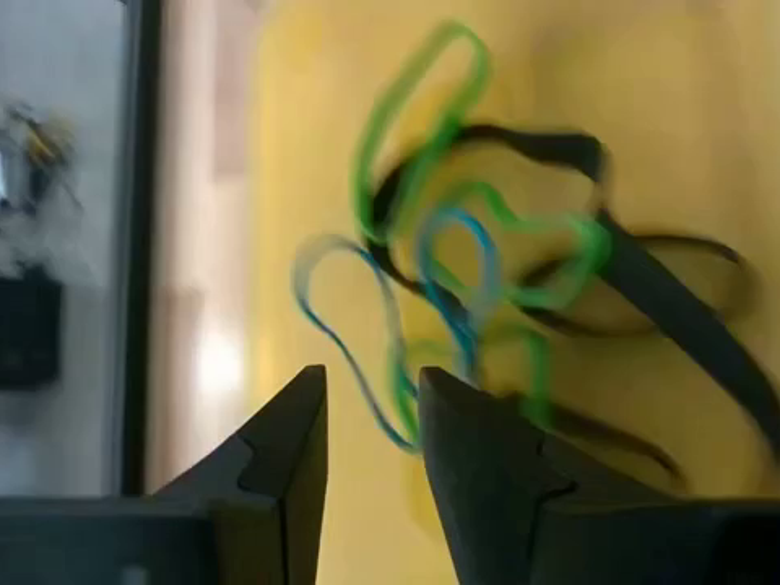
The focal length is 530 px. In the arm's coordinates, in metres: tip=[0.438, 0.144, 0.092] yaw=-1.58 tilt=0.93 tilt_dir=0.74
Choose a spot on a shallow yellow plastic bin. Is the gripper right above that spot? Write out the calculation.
Shallow yellow plastic bin: pixel (655, 73)
Where the gripper would land: (523, 407)
Offset right in the image ≈ 0.051 m
Offset up in the image ≈ 0.089 m
Image right, in the arm's axes = (cos(yaw), sin(yaw)) = (cos(-1.58), sin(-1.58)) = (-0.009, -1.000)
Image up, in the arm's axes = (-sin(yaw), cos(yaw)) = (1.000, -0.009)
Move = offset right × image right + offset up × image up = 0.051 × (-0.009, -1.000) + 0.089 × (1.000, -0.009) = (0.089, -0.052) m
Target = tip + move = (0.438, 0.144) + (0.089, -0.052) = (0.527, 0.092) m
Distance to move = √(0.089² + (-0.052)²) = 0.103 m
Lined up (within 0.02 m)? 0.103 ≥ 0.02, so no
